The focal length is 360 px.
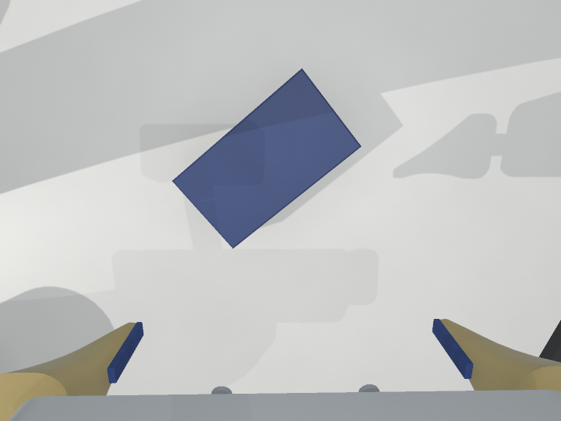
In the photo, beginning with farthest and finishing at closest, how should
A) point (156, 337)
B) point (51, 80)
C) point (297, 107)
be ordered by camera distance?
point (156, 337)
point (51, 80)
point (297, 107)

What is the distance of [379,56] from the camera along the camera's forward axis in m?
0.213

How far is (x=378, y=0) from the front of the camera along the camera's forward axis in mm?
206

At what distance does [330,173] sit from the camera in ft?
0.754

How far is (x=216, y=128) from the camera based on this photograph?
224 mm

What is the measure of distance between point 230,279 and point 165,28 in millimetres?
160

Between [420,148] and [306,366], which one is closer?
[420,148]

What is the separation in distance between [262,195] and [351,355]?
140 millimetres

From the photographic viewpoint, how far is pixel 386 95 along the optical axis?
21.8cm

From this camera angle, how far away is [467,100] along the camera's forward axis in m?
0.218

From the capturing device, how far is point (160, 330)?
25.8 centimetres

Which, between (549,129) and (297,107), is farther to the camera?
(549,129)

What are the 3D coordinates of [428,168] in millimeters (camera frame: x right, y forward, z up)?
(93, 228, 26)

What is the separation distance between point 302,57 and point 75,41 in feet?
0.437

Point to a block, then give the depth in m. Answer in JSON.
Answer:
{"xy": [267, 160], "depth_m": 0.201}

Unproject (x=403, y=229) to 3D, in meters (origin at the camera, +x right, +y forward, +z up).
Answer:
(0.080, 0.238, -0.012)

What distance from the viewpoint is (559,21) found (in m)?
0.207

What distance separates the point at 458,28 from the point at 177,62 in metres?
0.164
